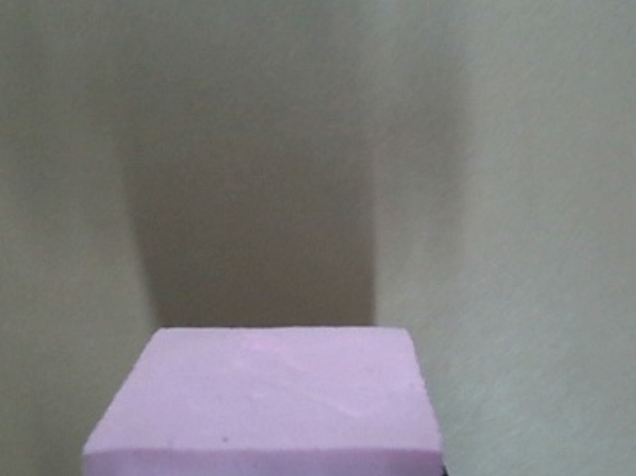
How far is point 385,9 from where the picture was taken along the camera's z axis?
0.195 m

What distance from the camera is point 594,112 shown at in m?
0.197

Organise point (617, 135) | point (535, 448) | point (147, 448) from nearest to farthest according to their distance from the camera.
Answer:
point (147, 448), point (617, 135), point (535, 448)

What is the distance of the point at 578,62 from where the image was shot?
0.636ft

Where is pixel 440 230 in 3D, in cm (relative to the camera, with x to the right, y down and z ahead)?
(3.7, -0.2, 20.8)

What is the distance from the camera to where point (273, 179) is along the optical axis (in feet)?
0.683

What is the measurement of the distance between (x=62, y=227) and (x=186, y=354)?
0.087 m

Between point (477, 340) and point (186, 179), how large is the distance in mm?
103

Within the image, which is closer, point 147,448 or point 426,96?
point 147,448

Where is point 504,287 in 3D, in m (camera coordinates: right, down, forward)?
(0.057, 0.015, 0.210)

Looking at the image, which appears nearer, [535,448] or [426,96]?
[426,96]

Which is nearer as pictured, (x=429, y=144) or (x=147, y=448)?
(x=147, y=448)

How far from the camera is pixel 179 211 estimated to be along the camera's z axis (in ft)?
0.698

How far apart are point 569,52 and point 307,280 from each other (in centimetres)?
10.2

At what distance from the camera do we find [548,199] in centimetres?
20.3

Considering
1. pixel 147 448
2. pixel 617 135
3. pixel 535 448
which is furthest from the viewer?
pixel 535 448

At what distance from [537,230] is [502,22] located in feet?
0.202

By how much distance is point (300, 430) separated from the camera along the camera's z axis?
0.403 feet

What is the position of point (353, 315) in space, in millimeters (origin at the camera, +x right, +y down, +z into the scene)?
(11, 24, 216)

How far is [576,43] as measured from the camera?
19.3 centimetres

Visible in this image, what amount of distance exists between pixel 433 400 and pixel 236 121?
0.107 m

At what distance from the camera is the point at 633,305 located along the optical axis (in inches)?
8.18
